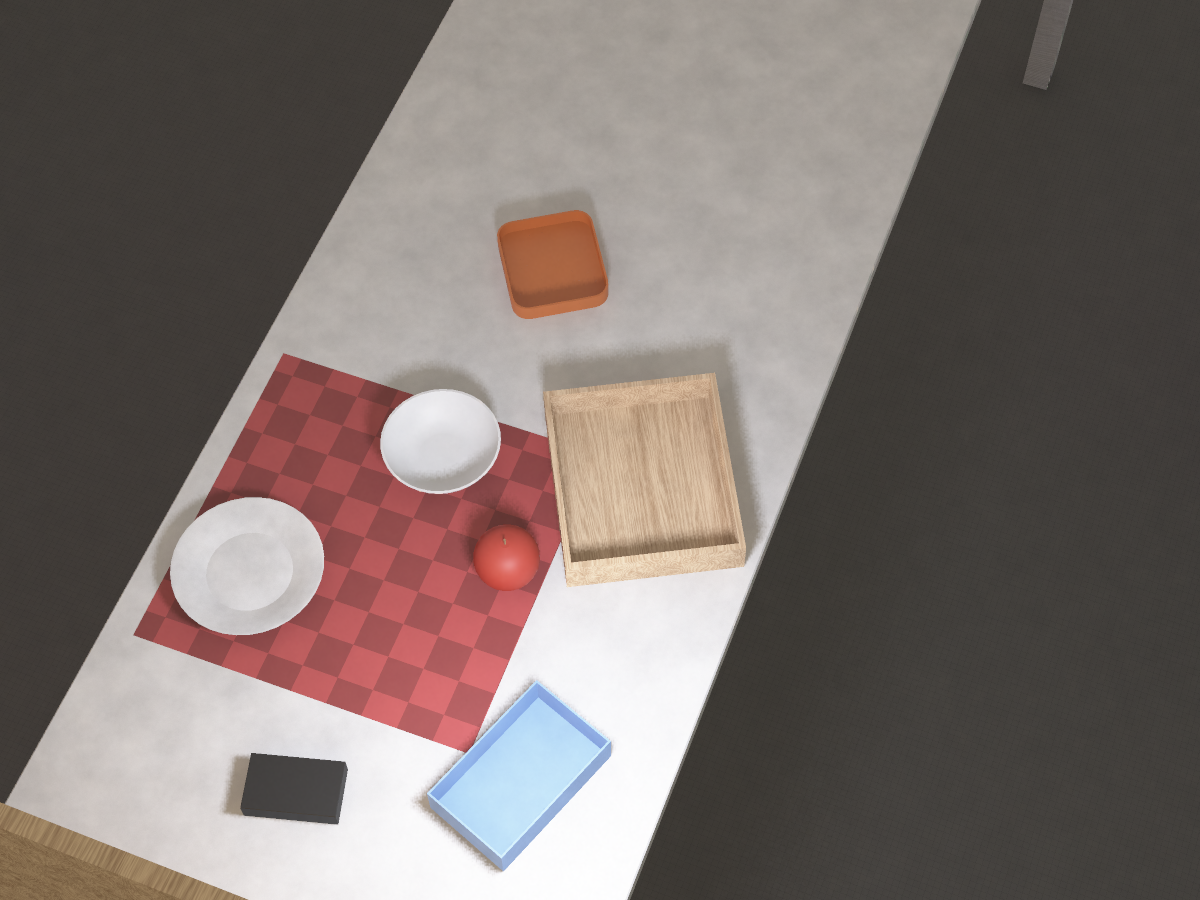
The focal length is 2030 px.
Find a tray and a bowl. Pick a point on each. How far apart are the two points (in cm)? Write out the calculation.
Tray: at (519, 775), depth ≈ 228.3 cm
Bowl: at (440, 441), depth ≈ 249.8 cm
Offset in the image plane ≈ 39.2 cm
Depth offset = 249.8 - 228.3 = 21.5 cm
Straight-line distance = sqrt(offset in the image plane^2 + depth offset^2) = sqrt(39.2^2 + 21.5^2) = 44.7 cm
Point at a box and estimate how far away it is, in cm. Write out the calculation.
Location: (294, 788)
Opposite edges: (245, 784), (343, 793)
Apparent size = sqrt((343 - 245)^2 + (793 - 784)^2) = 98 px
True size ≈ 11.0 cm
Distance from the camera = focal length * true size / apparent size = 2030 * 11.0 / 98 = 227.9 cm
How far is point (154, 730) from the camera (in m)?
2.319
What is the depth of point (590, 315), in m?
2.593
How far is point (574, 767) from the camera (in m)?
2.287
